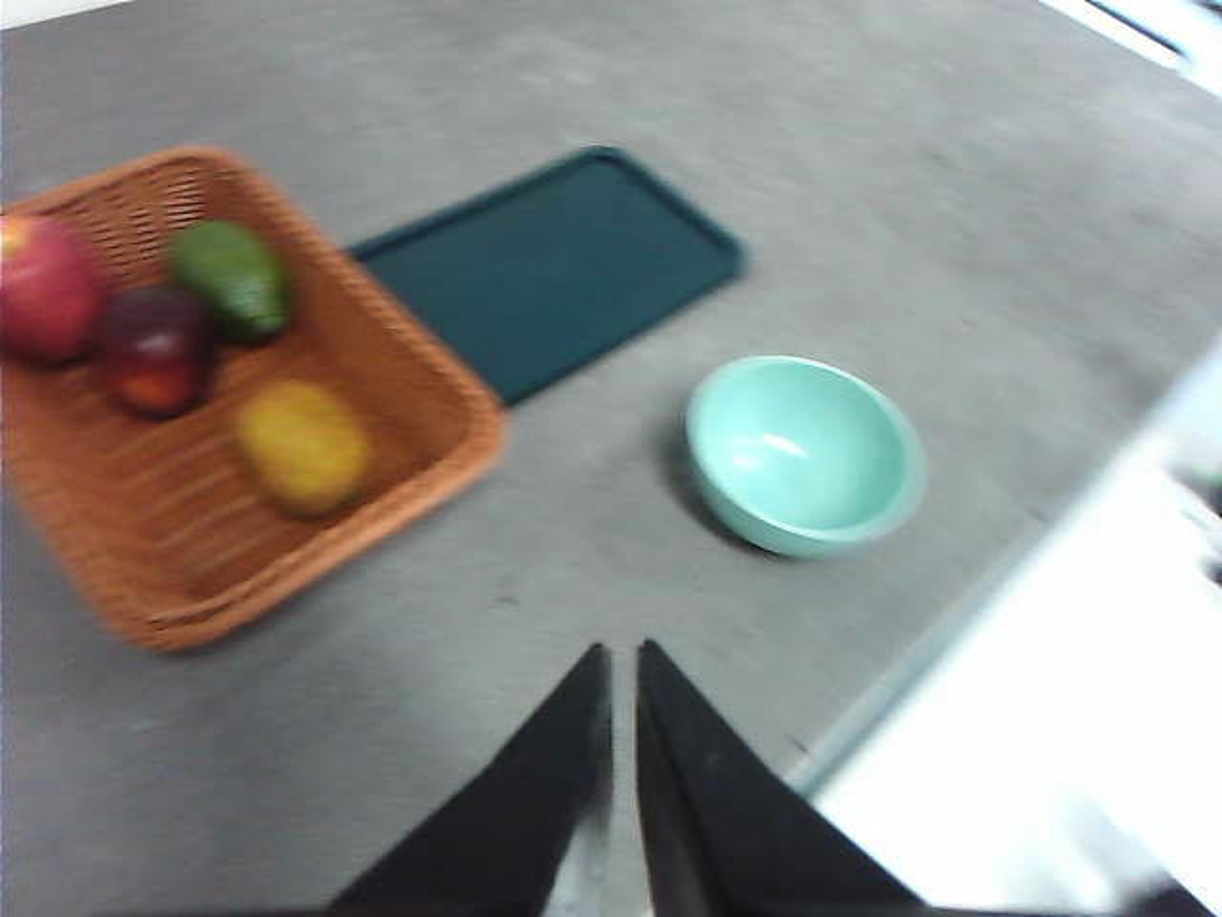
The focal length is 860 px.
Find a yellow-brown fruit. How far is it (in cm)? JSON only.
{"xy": [302, 446], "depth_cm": 41.5}
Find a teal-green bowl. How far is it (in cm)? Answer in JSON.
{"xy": [802, 457], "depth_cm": 50.5}
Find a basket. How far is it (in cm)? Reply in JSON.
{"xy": [443, 457], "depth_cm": 45.1}
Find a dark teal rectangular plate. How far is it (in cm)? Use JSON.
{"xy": [550, 268], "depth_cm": 58.7}
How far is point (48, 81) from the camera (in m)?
0.642
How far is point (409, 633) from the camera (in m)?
0.423
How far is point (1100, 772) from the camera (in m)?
0.428
